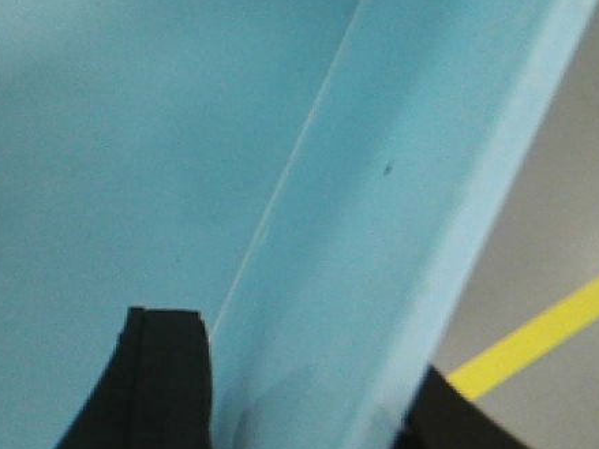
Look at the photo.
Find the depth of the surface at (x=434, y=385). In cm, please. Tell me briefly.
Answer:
The distance from the camera to the surface at (x=434, y=385) is 9 cm.
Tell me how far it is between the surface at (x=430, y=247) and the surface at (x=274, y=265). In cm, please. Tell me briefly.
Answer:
The estimated distance from the surface at (x=274, y=265) to the surface at (x=430, y=247) is 8 cm.
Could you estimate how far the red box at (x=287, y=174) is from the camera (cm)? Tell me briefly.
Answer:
This image doesn't seem to have a red box in it.
